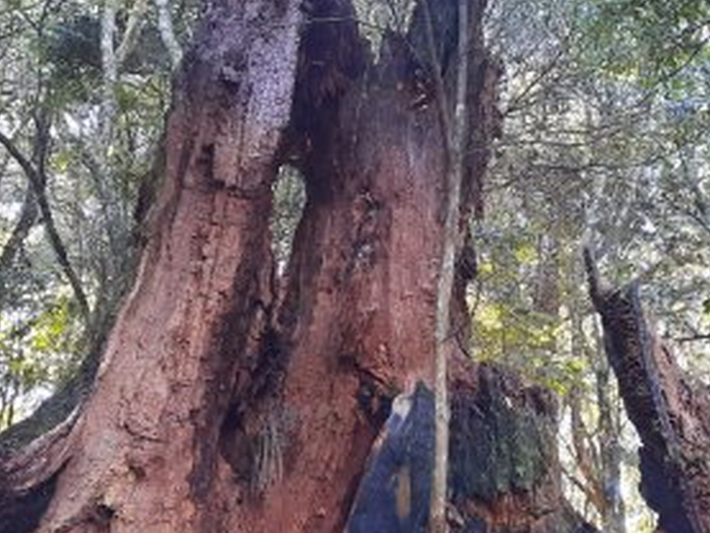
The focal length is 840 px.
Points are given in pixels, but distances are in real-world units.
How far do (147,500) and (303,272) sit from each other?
1580mm

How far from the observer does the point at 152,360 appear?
4.54 meters

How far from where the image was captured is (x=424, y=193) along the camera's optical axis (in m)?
5.27

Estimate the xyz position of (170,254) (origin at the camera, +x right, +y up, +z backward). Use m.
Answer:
(-0.99, 0.06, -4.74)

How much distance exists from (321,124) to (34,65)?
6548 millimetres

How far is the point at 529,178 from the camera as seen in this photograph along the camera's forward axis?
8624 millimetres

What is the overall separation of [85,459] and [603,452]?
9.29 m

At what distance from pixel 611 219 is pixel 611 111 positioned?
2252 millimetres

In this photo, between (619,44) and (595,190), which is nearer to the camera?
(619,44)

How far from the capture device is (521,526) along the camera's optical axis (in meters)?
4.17

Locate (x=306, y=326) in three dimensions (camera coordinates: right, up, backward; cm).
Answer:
(-27, -35, -491)

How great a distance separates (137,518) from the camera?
4196 mm

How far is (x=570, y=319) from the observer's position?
11.9 m

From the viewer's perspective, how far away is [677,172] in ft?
37.5

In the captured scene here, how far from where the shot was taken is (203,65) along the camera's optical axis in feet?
16.4

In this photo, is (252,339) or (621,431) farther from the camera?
(621,431)

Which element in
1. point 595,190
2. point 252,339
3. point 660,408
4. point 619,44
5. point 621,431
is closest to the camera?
point 660,408

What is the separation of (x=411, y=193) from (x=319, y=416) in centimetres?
149

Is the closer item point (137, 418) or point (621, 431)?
point (137, 418)

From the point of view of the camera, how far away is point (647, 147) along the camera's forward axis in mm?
9570

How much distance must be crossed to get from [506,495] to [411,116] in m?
2.49

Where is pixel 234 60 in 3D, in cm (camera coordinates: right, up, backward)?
(-67, 118, -499)

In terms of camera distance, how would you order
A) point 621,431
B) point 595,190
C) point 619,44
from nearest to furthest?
point 619,44 → point 595,190 → point 621,431
